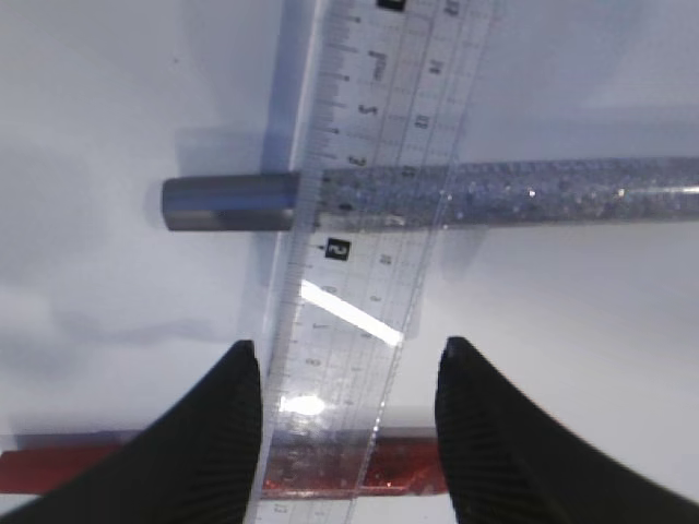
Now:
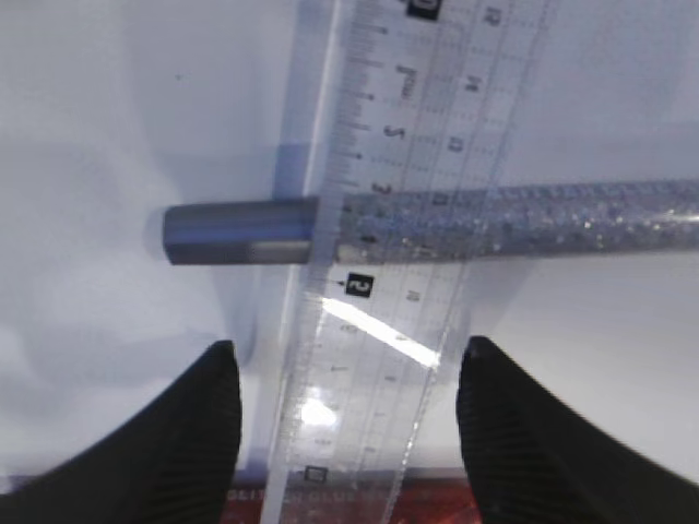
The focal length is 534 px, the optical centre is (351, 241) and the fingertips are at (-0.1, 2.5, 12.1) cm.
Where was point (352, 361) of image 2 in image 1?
[331, 319]
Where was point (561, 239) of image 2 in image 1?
[517, 209]
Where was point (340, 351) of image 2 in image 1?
[321, 310]
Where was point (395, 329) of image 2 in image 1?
[370, 290]
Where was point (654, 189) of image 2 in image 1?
[600, 165]
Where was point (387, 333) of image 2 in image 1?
[362, 294]
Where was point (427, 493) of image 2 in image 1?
[401, 448]
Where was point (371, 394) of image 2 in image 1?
[349, 350]
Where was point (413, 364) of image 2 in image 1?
[386, 323]
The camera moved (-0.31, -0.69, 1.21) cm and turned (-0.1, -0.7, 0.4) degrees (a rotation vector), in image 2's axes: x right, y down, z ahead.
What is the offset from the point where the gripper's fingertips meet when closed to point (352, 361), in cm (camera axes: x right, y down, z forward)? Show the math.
Same point in image 1: (331, 319)
Lens distortion: small
With the camera's turn undone = (331, 319) rotated by (0.1, 0.7, -0.4) degrees = (338, 318)
Disparity in y = 318 - 361 = -43 px
Pixels from centre = 318 - 241 = 77 px
Depth = (focal length * move down - pixels from centre * move ahead) / disparity = (534 * (-0.69) - 77 * 1.21) / (-43) = (-368.46 - 93.17) / (-43) = -461.63 / (-43) = 10.7 cm
Right of the camera = (x - centre x) * depth / focal length = (352 - 351) * 10.7 / 534 = 0.0 cm
Down from the camera = (y - centre y) * depth / focal length = (361 - 241) * 10.7 / 534 = 2.4 cm
Offset = (right, down, depth) - fingertips = (0.0, 2.4, 10.7) - (-0.1, 2.5, 12.1) = (0.1, -0.1, -1.4) cm
Would closing now pinch that exact spot? yes
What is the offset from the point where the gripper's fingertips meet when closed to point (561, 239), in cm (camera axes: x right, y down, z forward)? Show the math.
Same point in image 1: (517, 209)
Lens distortion: small
With the camera's turn undone = (517, 209) rotated by (0.1, 0.7, -0.4) degrees = (524, 207)
Disparity in x = 524 - 561 = -37 px
Pixels from centre = 524 - 351 = 173 px
Depth = (focal length * move right - pixels from centre * move ahead) / disparity = (534 * (-0.31) - 173 * 1.21) / (-37) = (-165.54 - 209.33) / (-37) = -374.87 / (-37) = 10.1 cm
Right of the camera = (x - centre x) * depth / focal length = (561 - 351) * 10.1 / 534 = 4.0 cm
Down from the camera = (y - centre y) * depth / focal length = (239 - 241) * 10.1 / 534 = 0.0 cm
Offset = (right, down, depth) - fingertips = (4.0, 0.0, 10.1) - (-0.1, 2.5, 12.1) = (4.1, -2.5, -2.0) cm
Would closing now pinch that exact spot? no
